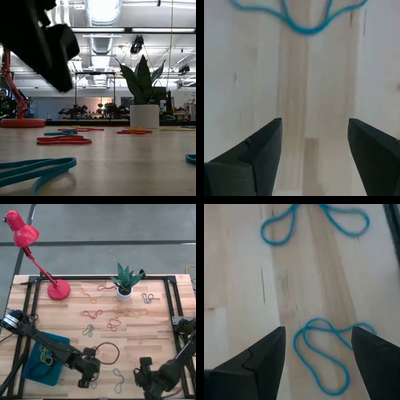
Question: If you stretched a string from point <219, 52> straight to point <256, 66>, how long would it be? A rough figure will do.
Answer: Roughly 33 millimetres.

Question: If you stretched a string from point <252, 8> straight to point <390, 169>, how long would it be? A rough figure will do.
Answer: Roughly 154 millimetres.

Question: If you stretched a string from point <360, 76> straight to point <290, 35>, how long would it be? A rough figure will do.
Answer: Roughly 71 millimetres.

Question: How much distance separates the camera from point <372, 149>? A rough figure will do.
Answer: Roughly 78 millimetres.

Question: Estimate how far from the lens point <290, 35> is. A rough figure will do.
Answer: Roughly 153 millimetres.

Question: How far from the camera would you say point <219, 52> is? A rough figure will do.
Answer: Roughly 149 millimetres.

